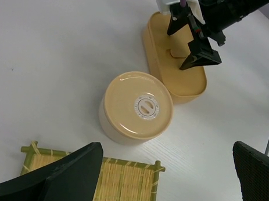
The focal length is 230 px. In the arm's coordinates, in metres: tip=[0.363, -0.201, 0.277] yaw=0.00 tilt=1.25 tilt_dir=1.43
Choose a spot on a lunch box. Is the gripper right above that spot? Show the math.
Lunch box: at (172, 72)
Spot straight below the gripper: (106, 180)
Error right in the picture: about 0.101 m
Error up in the picture: about 0.203 m
Picture right, in the arm's axes = (cos(yaw), sin(yaw)) = (cos(0.00), sin(0.00)) = (1.000, 0.000)
Picture up, in the arm's axes = (-sin(yaw), cos(yaw)) = (0.000, 1.000)
Move = error right * picture right + error up * picture up = 0.101 * (1.000, 0.000) + 0.203 * (0.000, 1.000) = (0.101, 0.203) m
Target = tip + move = (0.363, -0.201) + (0.101, 0.203) = (0.464, 0.002) m
Length of the move = sqrt(0.101^2 + 0.203^2) = 0.227 m
Lined up (within 0.02 m)? 0.227 >= 0.02, so no
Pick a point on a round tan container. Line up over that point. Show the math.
Round tan container: at (136, 105)
Spot straight below the gripper: (106, 180)
Error right in the picture: about 0.028 m
Error up in the picture: about 0.112 m
Picture right, in the arm's axes = (cos(yaw), sin(yaw)) = (cos(0.00), sin(0.00)) = (1.000, 0.000)
Picture up, in the arm's axes = (-sin(yaw), cos(yaw)) = (0.000, 1.000)
Move = error right * picture right + error up * picture up = 0.028 * (1.000, 0.000) + 0.112 * (0.000, 1.000) = (0.028, 0.112) m
Target = tip + move = (0.363, -0.201) + (0.028, 0.112) = (0.391, -0.089) m
Length of the move = sqrt(0.028^2 + 0.112^2) = 0.115 m
Lined up before the move (within 0.02 m)? 0.115 >= 0.02, so no
